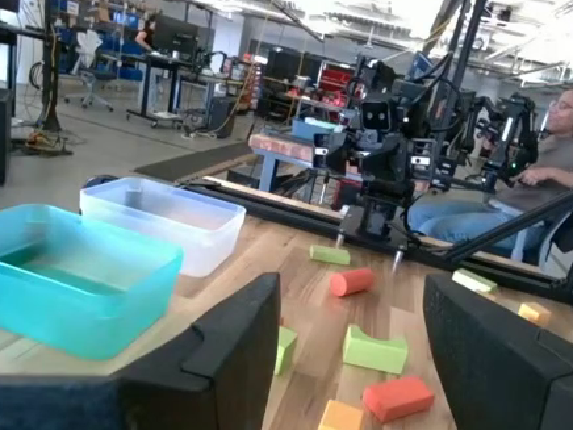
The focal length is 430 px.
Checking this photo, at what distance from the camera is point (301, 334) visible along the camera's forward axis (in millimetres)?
458

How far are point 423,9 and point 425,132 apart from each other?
396.8cm

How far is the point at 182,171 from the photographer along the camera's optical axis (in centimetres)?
387.7

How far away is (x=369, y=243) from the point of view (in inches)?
29.50

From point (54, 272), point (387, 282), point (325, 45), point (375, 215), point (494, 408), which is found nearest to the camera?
point (494, 408)

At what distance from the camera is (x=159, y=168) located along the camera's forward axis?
3.785 meters

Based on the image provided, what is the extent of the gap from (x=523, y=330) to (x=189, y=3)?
5182 millimetres

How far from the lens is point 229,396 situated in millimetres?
62

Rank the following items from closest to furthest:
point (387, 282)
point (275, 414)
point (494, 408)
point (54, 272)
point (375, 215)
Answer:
point (494, 408) → point (275, 414) → point (54, 272) → point (387, 282) → point (375, 215)

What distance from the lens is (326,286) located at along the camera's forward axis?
0.585 m

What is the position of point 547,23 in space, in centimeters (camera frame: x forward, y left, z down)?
(394.2, -254.1, -187.1)

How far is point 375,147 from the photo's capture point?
0.637m

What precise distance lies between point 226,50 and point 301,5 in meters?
0.953

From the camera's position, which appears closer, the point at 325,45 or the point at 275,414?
the point at 275,414

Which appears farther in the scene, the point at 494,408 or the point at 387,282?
the point at 387,282

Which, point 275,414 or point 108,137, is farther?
point 108,137

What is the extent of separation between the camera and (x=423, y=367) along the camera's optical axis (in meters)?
0.439

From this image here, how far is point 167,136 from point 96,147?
811 mm

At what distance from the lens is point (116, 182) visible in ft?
2.051

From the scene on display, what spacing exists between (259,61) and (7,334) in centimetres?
452.8

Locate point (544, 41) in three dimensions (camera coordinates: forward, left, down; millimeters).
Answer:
(4007, -2556, -1719)

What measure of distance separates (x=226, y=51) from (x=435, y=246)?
4.438m

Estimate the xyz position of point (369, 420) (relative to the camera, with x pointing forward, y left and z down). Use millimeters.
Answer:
(353, -71, 174)
